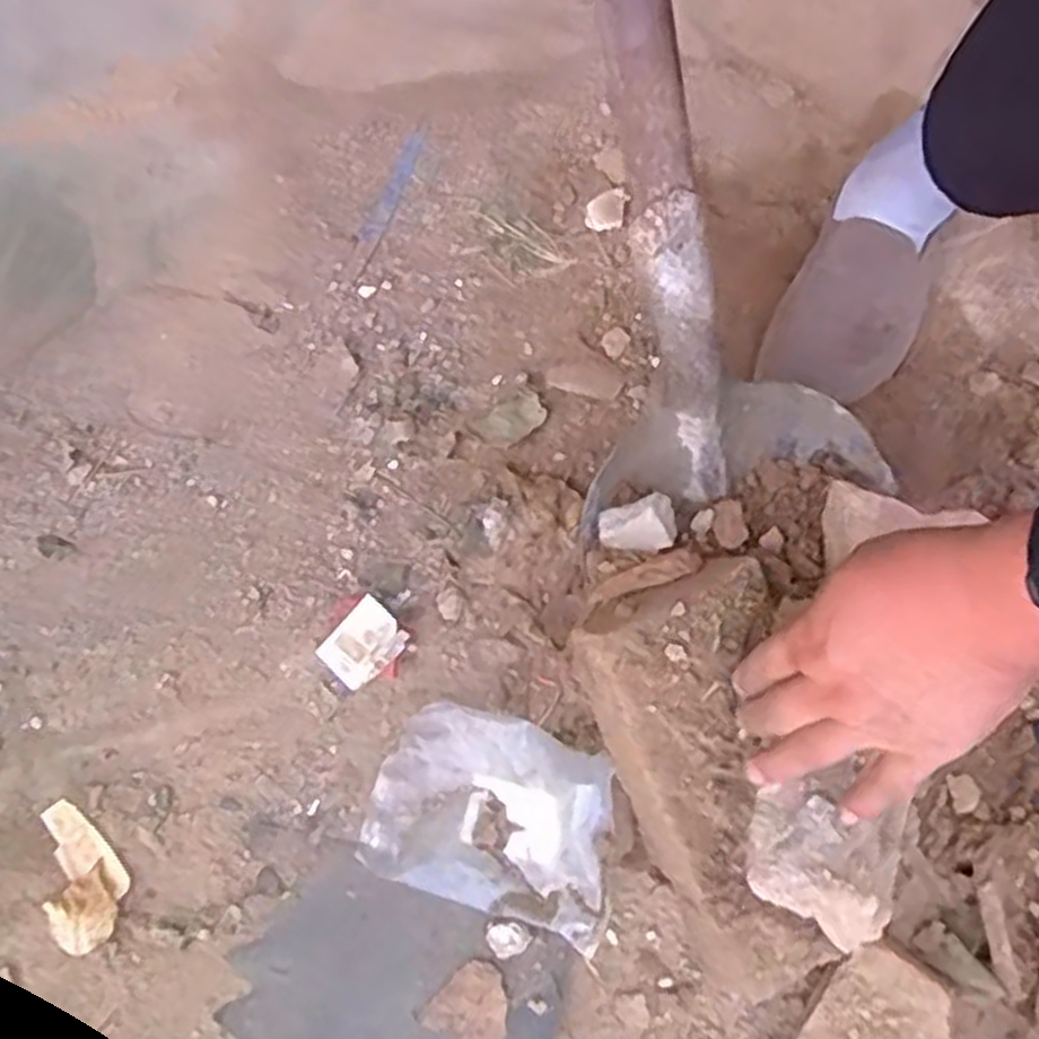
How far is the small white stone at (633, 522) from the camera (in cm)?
55.6
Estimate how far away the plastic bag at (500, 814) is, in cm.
58.7
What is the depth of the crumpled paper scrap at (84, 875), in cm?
60.3
